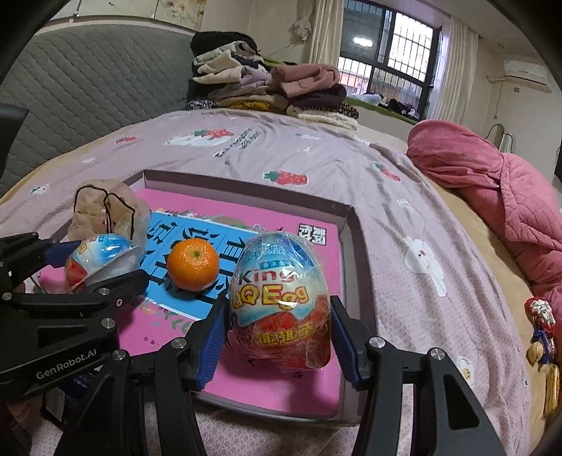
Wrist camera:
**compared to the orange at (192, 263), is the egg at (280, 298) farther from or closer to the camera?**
closer

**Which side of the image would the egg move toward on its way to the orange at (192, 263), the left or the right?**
left

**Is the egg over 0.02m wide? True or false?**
true

